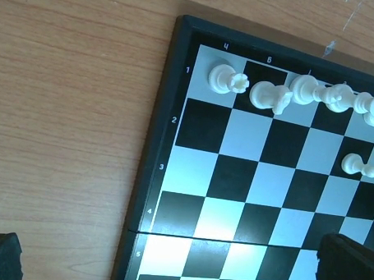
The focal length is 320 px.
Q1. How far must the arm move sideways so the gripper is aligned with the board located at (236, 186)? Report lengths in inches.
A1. Right 1.8 inches

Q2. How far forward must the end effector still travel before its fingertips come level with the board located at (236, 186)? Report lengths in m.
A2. Approximately 0.118 meters

